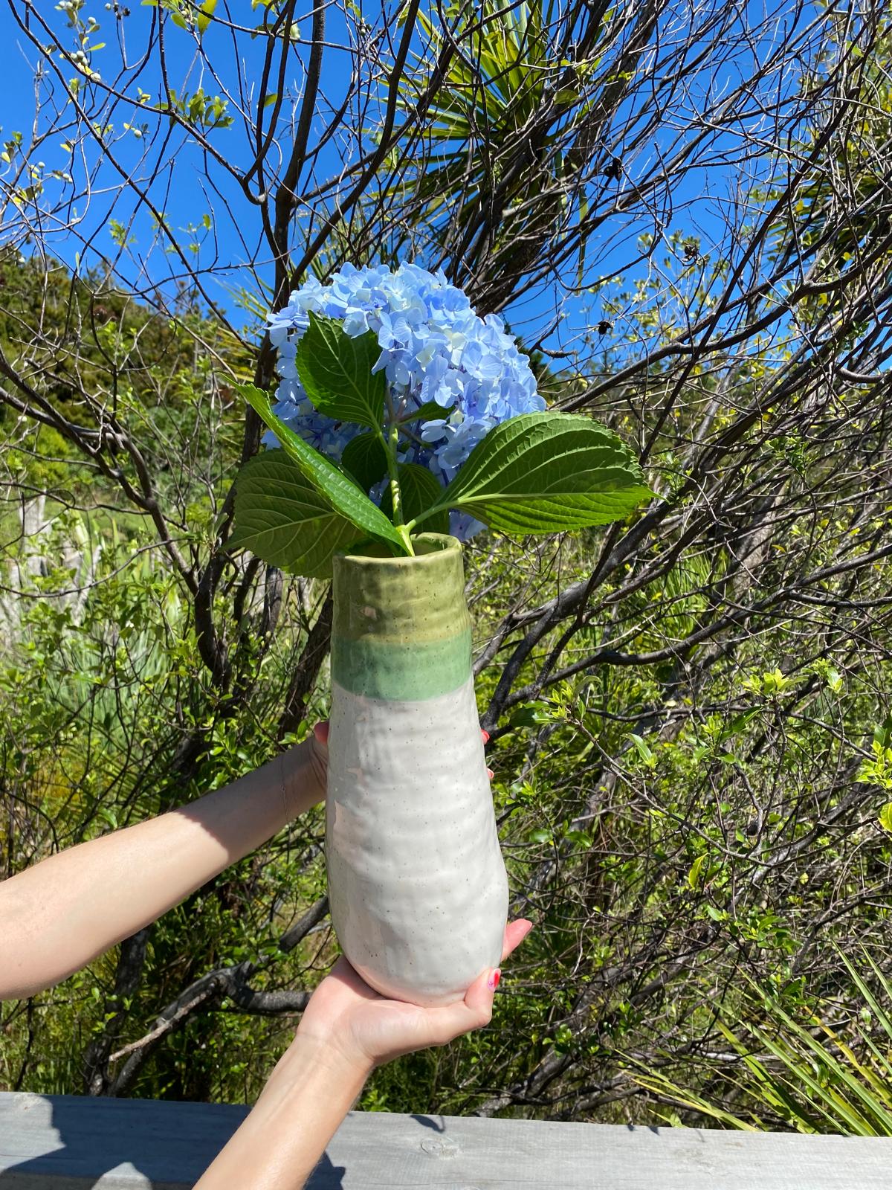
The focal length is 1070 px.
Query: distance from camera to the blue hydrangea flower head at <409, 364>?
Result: 0.626 m
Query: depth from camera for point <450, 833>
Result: 0.645 m
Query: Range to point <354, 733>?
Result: 0.635 m
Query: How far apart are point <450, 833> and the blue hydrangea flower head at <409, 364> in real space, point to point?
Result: 0.279 m
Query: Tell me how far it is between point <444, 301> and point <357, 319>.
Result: 0.058 m
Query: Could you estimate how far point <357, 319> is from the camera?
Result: 0.625 m
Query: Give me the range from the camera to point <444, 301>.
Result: 0.648 m
